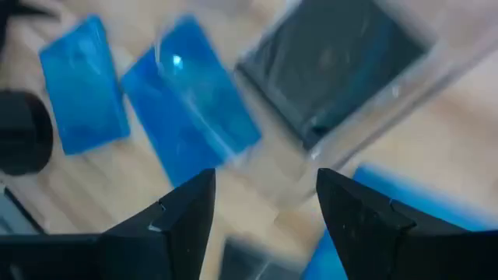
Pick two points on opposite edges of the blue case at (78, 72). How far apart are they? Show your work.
Physical span ~ 17.3 cm
Edges: (68, 33), (98, 145)
Apparent span = sqrt((98 - 68)**2 + (145 - 33)**2) = 116 px
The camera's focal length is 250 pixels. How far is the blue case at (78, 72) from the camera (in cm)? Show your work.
Depth = focal length * physical span / apparent span = 250 * 17.3 / 116 = 37.3 cm
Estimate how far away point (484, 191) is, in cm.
21.1
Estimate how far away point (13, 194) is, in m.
0.50
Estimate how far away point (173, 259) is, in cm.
6.2
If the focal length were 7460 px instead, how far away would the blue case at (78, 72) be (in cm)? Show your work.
Depth = focal length * physical span / apparent span = 7460 * 17.3 / 116 = 1112.6 cm
